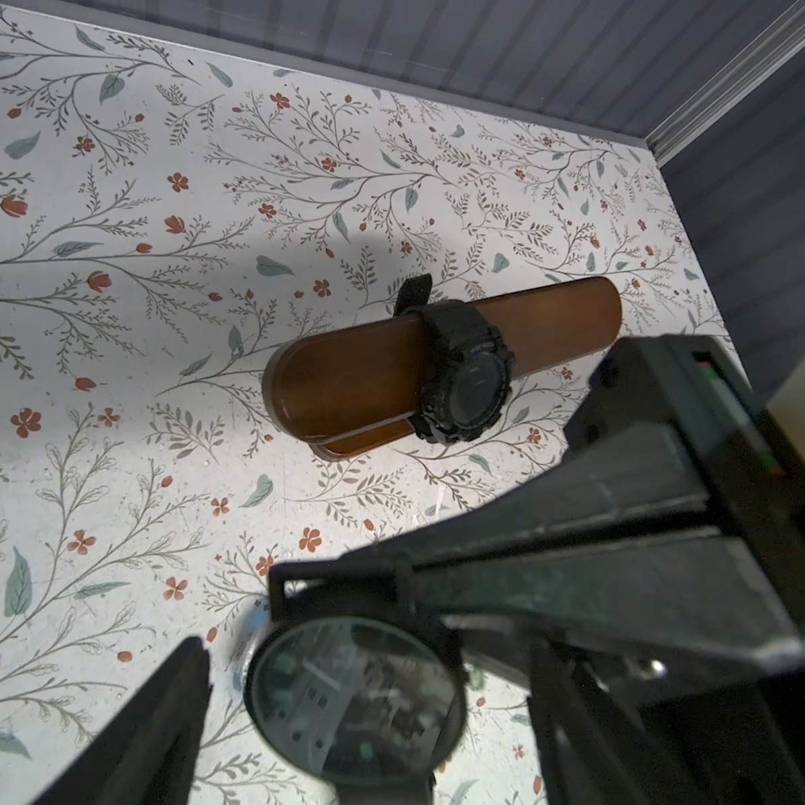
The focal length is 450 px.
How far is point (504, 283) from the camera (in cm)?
48.6
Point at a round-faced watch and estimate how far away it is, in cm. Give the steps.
Pixel: (354, 698)
Opposite edges: (262, 643), (456, 743)
Apparent size = √((456 - 262)² + (743 - 643)²) = 218 px
Physical size ≈ 3.9 cm
Distance from the camera = focal length × physical size / apparent size = 450 × 3.9 / 218 = 8.1 cm
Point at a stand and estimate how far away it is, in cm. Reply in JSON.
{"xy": [343, 381], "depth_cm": 19.8}
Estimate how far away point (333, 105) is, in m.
0.46
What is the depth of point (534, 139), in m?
0.59
